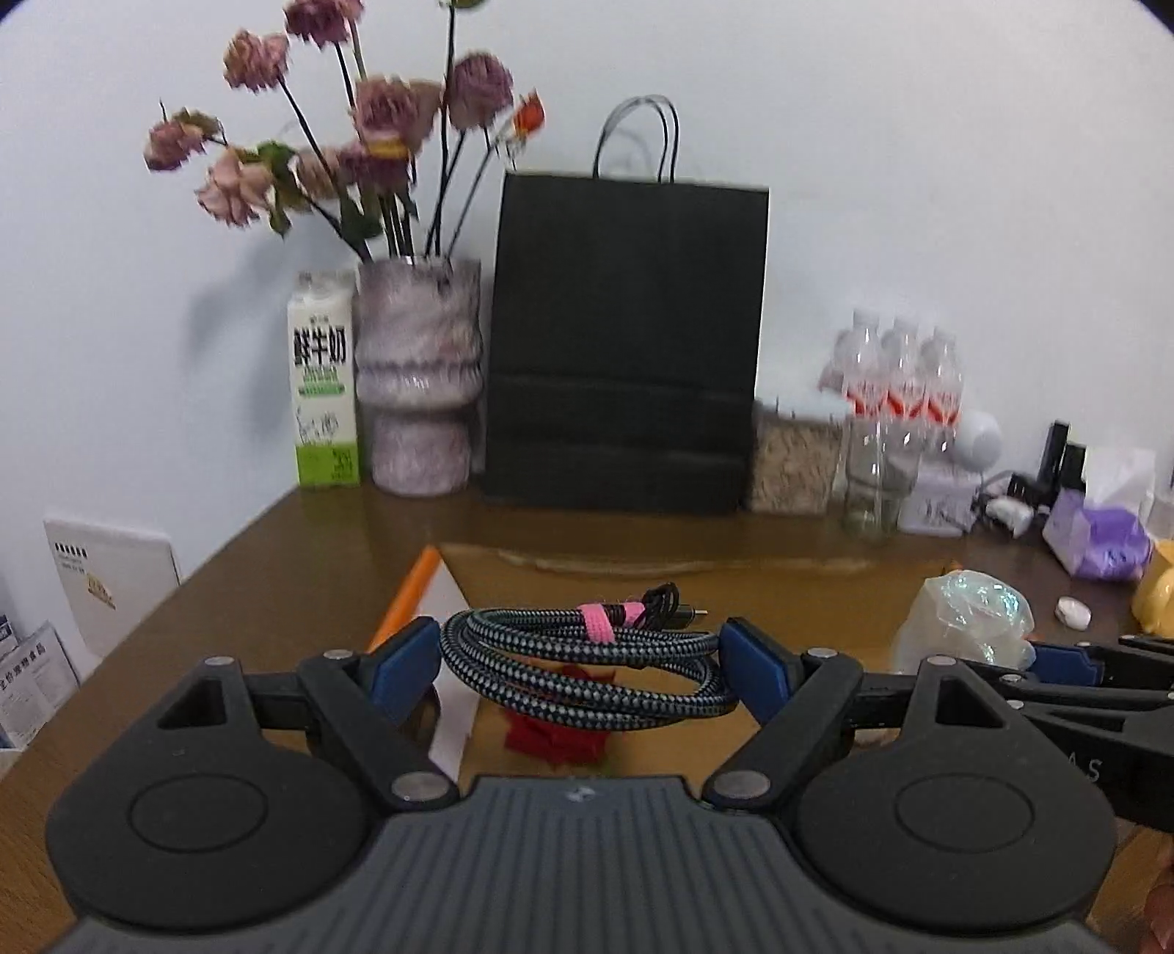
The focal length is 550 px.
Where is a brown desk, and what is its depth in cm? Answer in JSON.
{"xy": [243, 588], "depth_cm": 36.1}
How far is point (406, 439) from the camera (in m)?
0.531
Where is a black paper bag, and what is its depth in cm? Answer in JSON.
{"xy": [623, 346], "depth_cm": 49.6}
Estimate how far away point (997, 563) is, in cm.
45.7
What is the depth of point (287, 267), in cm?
56.9
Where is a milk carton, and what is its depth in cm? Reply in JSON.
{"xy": [326, 382], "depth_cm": 52.4}
